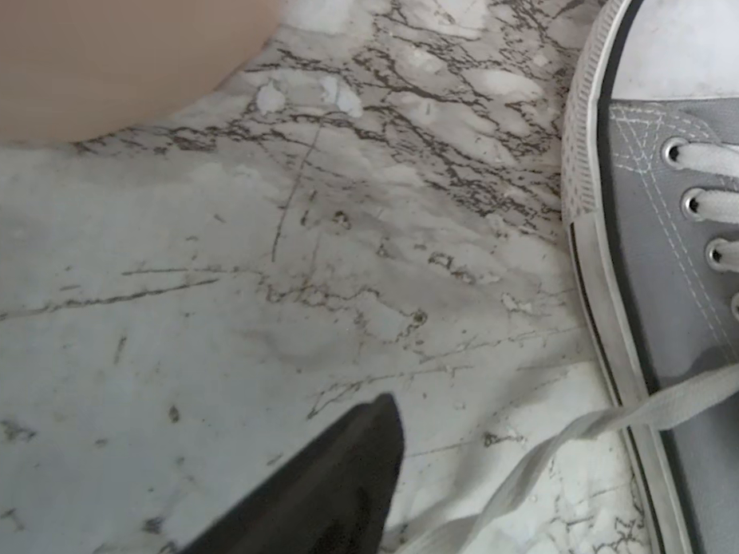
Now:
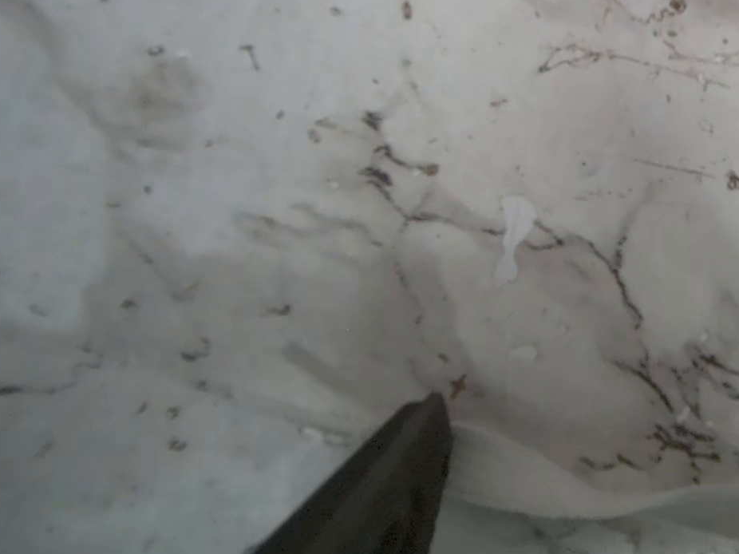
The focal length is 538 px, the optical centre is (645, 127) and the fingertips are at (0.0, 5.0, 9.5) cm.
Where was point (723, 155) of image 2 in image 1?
[477, 422]
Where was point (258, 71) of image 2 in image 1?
[24, 530]
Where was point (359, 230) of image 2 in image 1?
out of view
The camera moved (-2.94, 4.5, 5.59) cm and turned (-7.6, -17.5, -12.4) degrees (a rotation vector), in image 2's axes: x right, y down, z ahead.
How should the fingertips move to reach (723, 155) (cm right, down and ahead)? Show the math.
Same point in image 1: (477, 422)
Lens distortion: small, but non-square pixels can throw off triangulation
Depth ~ 11.7 cm
Right of the camera = (x - centre x) * depth / focal length = (723 - 645) * 11.7 / 538 = 1.7 cm
Down from the camera = (y - centre y) * depth / focal length = (155 - 127) * 11.7 / 538 = 0.6 cm
Offset = (right, down, depth) - fingertips = (1.7, 0.6, 11.7) - (0.0, 5.0, 9.5) = (1.7, -4.4, 2.2) cm
Would the fingertips close on that exact spot? no
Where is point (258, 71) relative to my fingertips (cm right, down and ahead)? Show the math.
Same point in image 1: (24, 530)
Lens distortion: small, but non-square pixels can throw off triangulation
Depth ~ 9.9 cm
Right of the camera = (x - centre x) * depth / focal length = (258 - 645) * 9.9 / 538 = -7.1 cm
Down from the camera = (y - centre y) * depth / focal length = (71 - 127) * 9.9 / 538 = -1.0 cm
Offset = (right, down, depth) - fingertips = (-7.1, -1.0, 9.9) - (0.0, 5.0, 9.5) = (-7.1, -6.0, 0.4) cm
Would the fingertips close on that exact spot? no
